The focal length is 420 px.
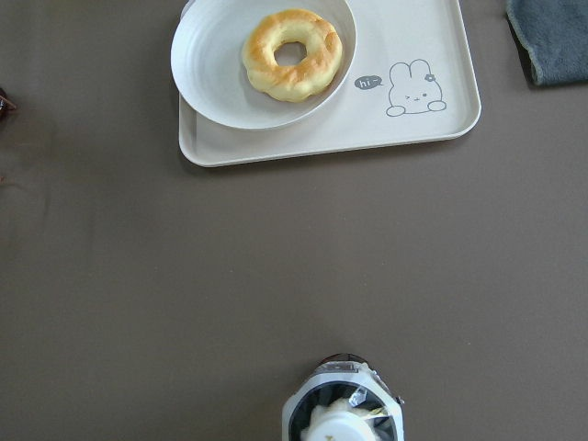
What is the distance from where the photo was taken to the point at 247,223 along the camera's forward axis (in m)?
0.425

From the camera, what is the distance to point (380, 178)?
1.378ft

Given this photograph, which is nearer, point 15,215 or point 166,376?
point 166,376

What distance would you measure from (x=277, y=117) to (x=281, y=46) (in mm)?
84

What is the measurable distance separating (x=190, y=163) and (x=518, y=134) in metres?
0.332

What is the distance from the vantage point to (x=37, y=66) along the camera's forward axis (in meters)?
0.514

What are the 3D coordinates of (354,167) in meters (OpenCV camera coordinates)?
(0.059, -0.052, 0.427)

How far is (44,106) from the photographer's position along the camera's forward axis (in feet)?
1.627

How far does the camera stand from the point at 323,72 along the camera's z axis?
427 mm

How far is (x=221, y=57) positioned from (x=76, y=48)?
188 mm

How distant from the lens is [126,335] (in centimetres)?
41.0

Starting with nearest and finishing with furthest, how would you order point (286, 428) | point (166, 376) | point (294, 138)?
1. point (286, 428)
2. point (166, 376)
3. point (294, 138)

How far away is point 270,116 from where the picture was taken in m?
0.447

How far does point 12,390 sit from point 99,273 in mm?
137

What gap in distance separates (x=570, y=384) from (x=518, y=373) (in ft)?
0.134

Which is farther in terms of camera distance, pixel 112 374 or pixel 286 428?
pixel 112 374

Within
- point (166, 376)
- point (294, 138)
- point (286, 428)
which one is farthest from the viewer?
point (294, 138)

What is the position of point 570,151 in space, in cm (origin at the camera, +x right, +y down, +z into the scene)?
(26.1, -6.5, 40.3)

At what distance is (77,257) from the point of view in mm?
439

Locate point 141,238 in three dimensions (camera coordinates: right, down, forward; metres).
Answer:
(-0.158, 0.020, 0.436)

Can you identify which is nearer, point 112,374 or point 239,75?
point 112,374

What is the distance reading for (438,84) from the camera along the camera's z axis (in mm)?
436

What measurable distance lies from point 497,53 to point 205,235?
1.163ft
